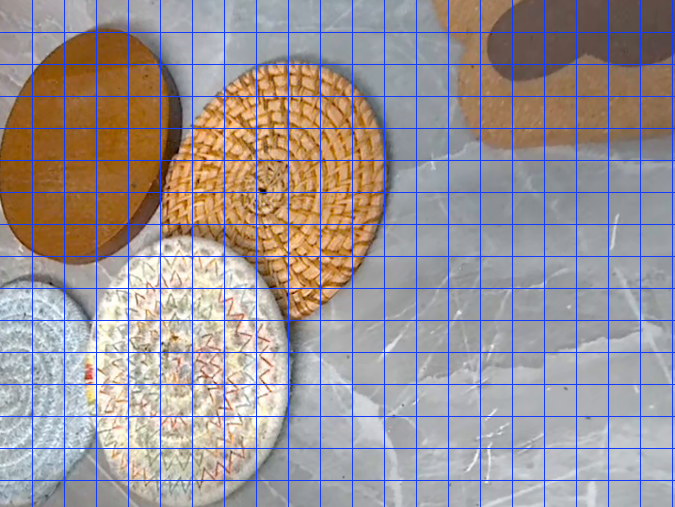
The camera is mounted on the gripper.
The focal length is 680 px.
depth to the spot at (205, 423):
273 millimeters
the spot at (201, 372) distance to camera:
278 millimeters
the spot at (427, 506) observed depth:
235 millimeters
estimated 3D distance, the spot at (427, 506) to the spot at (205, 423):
97 millimeters
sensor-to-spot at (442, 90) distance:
277 millimeters
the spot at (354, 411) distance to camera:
256 millimeters
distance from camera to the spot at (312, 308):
270 millimeters
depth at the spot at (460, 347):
246 millimeters
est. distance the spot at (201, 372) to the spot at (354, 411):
68 millimeters
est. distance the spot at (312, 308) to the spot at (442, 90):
94 millimeters
